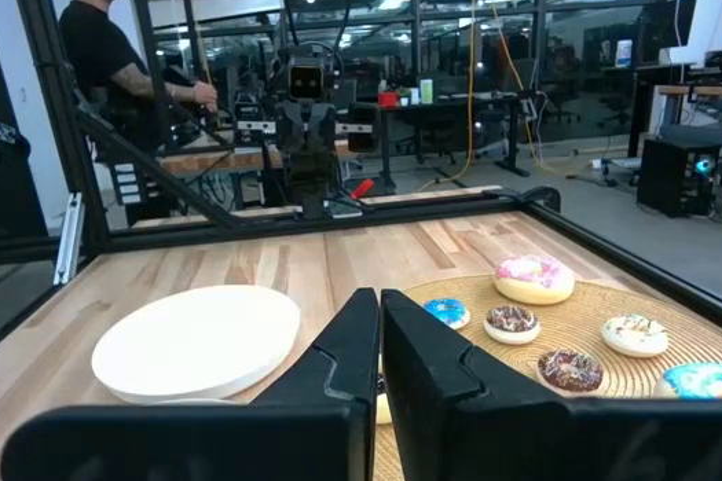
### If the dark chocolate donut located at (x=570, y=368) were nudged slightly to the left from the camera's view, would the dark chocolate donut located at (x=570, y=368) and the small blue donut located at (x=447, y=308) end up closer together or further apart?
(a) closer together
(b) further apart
a

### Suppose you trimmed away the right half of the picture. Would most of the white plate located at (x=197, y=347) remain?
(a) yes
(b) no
a

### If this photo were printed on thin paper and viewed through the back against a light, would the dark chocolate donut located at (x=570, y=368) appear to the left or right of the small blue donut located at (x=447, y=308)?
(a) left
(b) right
a

